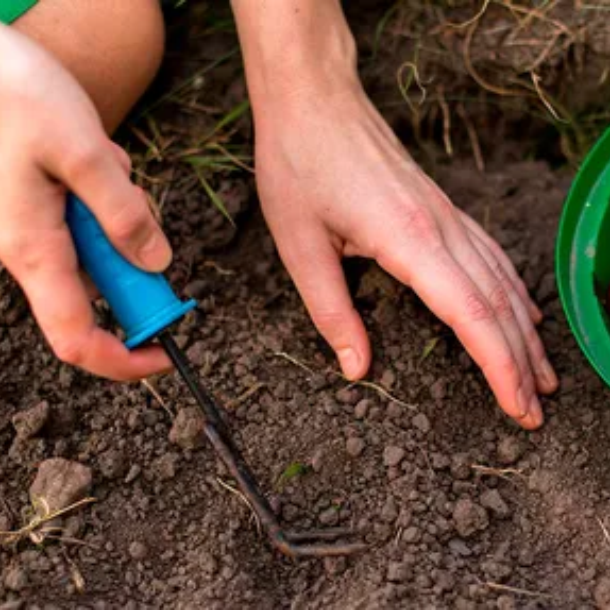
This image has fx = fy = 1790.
How far from the camera would you say the twig on soil seen at (343, 377) is (millimetres)? Number only.
=> 922
Give the depth of the garden tool relative to the camera. I need it in millimetres. Number only.
=> 765
